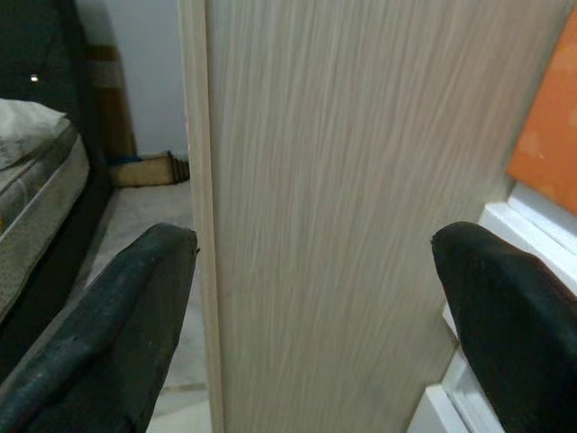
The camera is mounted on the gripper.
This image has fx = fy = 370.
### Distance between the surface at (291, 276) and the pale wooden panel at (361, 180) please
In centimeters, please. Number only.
10

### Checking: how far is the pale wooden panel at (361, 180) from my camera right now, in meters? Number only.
0.29

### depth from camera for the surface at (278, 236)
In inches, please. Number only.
12

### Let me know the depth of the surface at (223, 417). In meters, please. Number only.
0.42

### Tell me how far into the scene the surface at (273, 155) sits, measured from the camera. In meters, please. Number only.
0.26

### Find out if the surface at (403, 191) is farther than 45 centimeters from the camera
No

